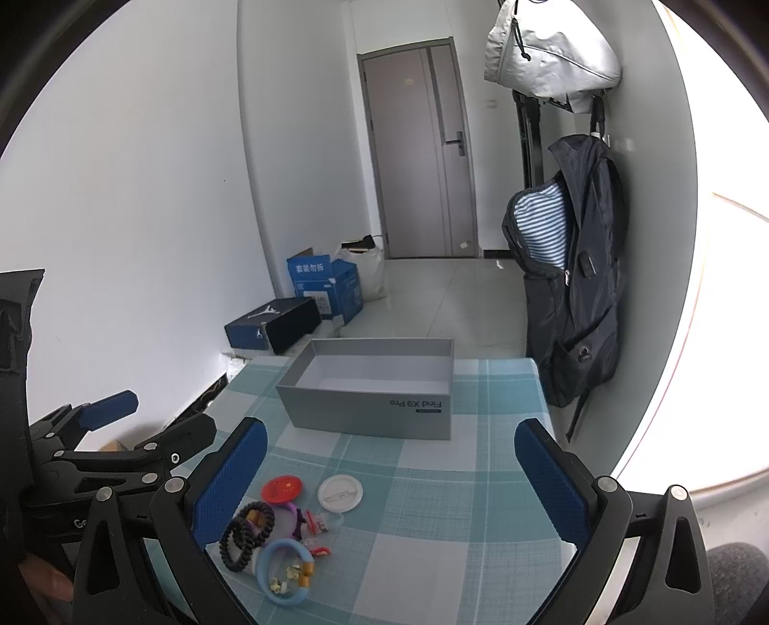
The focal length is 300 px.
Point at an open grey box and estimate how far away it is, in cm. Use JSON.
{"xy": [370, 414], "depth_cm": 28.5}
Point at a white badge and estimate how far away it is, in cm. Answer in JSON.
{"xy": [340, 489], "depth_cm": 24.5}
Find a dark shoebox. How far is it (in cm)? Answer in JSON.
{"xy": [272, 325], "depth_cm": 104.5}
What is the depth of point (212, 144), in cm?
89.0
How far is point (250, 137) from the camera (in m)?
1.101
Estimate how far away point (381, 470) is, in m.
0.265
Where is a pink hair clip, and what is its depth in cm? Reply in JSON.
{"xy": [317, 522], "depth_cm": 20.3}
